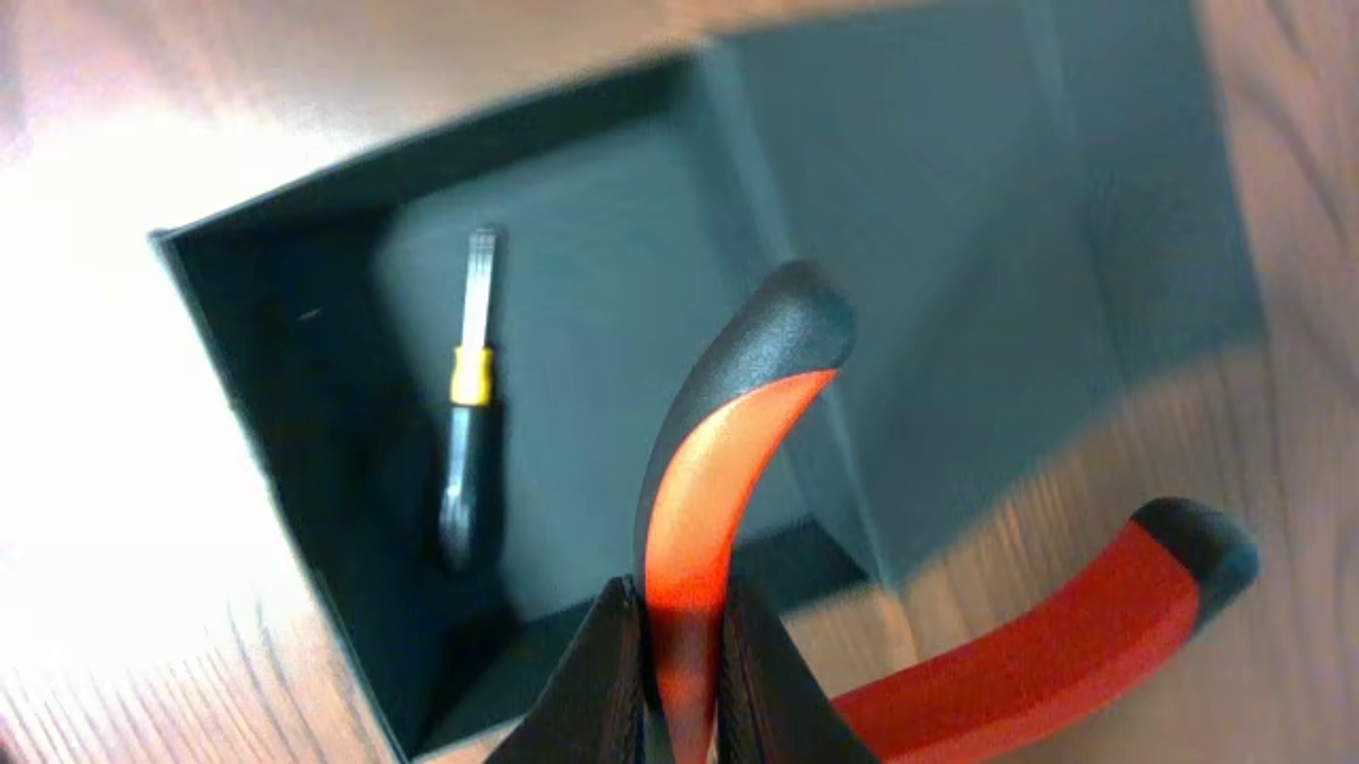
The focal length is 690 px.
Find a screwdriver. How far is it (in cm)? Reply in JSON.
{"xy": [470, 489], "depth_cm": 29.6}
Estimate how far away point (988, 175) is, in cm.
28.8
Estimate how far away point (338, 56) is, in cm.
27.8
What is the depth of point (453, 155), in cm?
24.1
